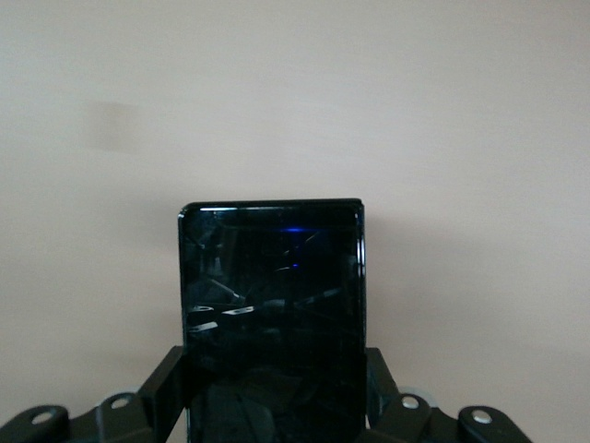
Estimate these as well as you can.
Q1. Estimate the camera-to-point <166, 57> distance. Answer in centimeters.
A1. ~21.7 cm

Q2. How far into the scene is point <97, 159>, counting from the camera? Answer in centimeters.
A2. ~22.6 cm

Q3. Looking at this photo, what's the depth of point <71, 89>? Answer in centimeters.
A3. ~22.1 cm

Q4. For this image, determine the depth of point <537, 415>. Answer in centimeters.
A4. ~24.1 cm

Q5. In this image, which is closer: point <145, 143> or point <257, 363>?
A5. point <257, 363>

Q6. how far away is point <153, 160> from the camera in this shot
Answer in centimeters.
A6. ~22.5 cm

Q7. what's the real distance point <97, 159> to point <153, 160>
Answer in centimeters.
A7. ~3.6 cm

